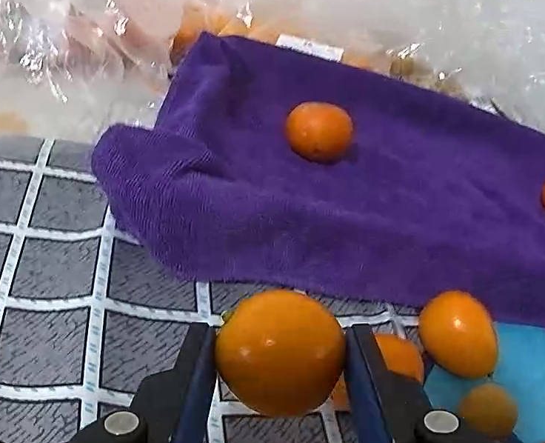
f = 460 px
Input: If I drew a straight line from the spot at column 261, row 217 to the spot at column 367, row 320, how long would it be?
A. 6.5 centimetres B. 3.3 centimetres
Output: A
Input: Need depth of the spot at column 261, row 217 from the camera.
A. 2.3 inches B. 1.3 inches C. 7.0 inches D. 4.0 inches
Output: C
